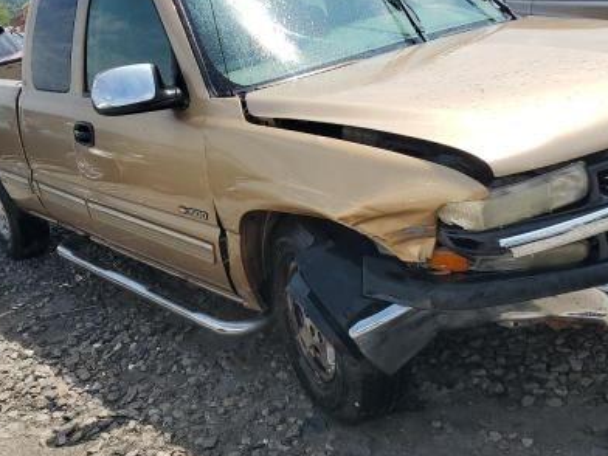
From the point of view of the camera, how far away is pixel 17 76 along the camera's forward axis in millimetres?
6460

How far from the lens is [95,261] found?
233 inches

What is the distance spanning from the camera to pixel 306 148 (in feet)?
9.80

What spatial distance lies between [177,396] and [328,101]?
5.57ft

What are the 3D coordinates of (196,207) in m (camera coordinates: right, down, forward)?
(-0.46, -0.09, 3.69)

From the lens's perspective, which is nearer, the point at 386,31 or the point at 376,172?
the point at 376,172

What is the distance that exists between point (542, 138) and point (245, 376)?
2.02 m

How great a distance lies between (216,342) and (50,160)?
1496 mm

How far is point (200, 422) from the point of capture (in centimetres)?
376

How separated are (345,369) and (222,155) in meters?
0.95

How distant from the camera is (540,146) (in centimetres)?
253

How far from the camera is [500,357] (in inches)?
144

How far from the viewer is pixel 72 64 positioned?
179 inches

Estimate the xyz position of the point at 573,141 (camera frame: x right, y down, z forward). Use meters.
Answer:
(0.80, -0.26, 2.56)

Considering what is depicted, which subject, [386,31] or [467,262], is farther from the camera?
[386,31]

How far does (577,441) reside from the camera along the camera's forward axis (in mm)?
3076

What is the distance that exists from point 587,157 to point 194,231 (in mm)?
1787

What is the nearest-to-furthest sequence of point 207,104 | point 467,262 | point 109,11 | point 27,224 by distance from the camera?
1. point 467,262
2. point 207,104
3. point 109,11
4. point 27,224

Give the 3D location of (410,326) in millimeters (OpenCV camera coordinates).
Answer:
(352, 326, 2869)

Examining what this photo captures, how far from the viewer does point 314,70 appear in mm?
3507

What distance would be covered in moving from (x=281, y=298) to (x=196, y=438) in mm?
710

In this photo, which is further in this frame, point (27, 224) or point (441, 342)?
point (27, 224)

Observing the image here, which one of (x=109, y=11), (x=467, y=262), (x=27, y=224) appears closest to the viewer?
(x=467, y=262)
